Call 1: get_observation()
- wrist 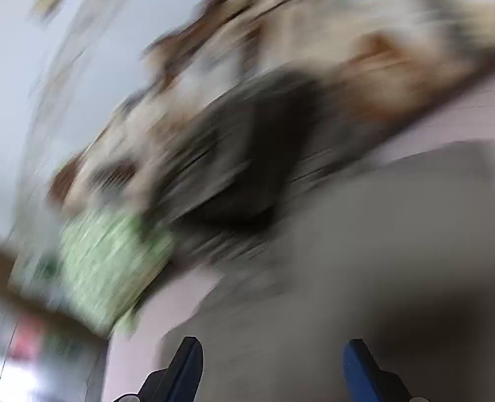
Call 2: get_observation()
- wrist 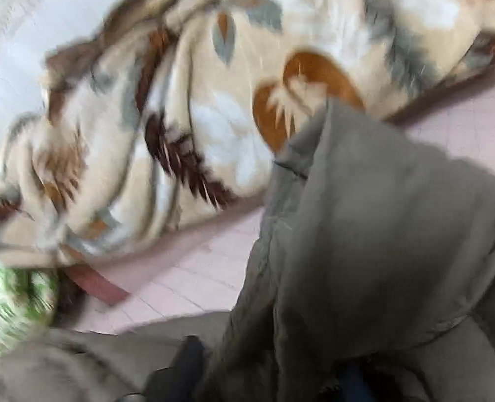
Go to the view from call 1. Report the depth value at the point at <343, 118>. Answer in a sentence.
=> The camera is separated from the point at <343, 118> by 31.1 cm.
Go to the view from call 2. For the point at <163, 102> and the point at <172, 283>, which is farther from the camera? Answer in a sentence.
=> Of the pair the point at <163, 102> and the point at <172, 283>, the one farther out is the point at <172, 283>.
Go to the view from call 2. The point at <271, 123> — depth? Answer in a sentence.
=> The point at <271, 123> has a depth from the camera of 30.8 cm.
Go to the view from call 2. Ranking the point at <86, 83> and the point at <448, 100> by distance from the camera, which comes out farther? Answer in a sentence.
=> Out of the point at <86, 83> and the point at <448, 100>, the one further from the camera is the point at <86, 83>.
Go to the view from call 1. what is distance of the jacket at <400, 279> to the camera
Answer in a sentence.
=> The camera sees the jacket at <400, 279> at a depth of 22.6 cm.
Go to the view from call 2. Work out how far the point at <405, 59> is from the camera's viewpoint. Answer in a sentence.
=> Seen from the camera, the point at <405, 59> lies at a depth of 24.7 cm.
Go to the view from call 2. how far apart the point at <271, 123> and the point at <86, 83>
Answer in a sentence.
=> distance from the point at <271, 123> to the point at <86, 83> is roughly 28.1 cm
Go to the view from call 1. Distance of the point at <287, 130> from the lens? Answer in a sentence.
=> Seen from the camera, the point at <287, 130> lies at a depth of 32.5 cm.
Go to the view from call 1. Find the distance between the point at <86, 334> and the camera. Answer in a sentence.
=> The distance from the camera to the point at <86, 334> is 107.0 cm.
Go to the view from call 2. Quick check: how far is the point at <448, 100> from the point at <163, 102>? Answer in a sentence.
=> The segment joining the point at <448, 100> and the point at <163, 102> has a length of 33.5 cm.
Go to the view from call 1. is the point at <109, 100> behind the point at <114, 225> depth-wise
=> yes
